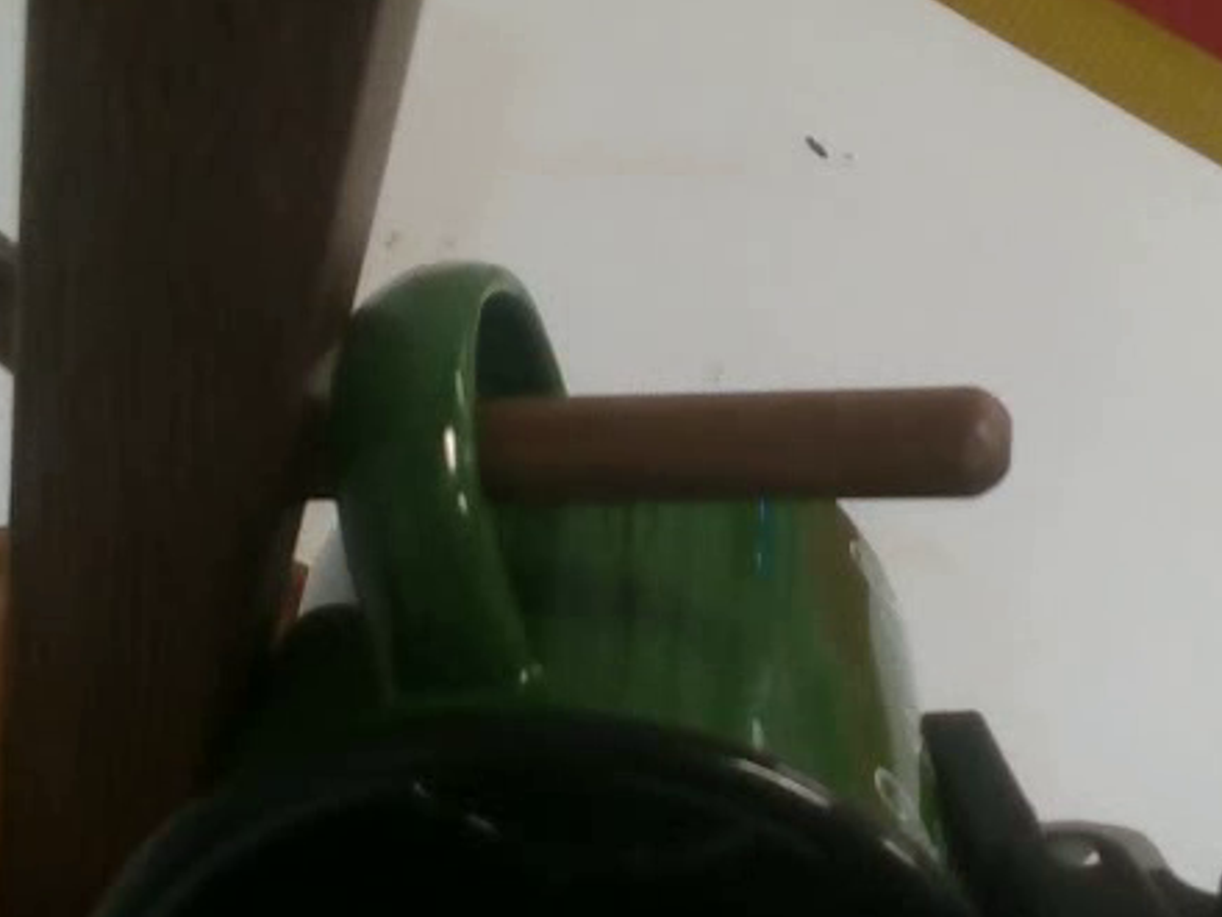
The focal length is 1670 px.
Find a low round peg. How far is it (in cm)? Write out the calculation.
Location: (756, 443)
Edge pixels: (482, 446), (1012, 442)
Size in pixels = √((1012 - 482)² + (446 - 442)²) = 530 px
True size ≈ 4.5 cm
Depth = focal length · true size / size in pixels = 1670 · 4.5 / 530 = 14.2 cm
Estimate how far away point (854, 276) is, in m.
0.420
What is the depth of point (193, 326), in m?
0.133
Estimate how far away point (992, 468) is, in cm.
13.5
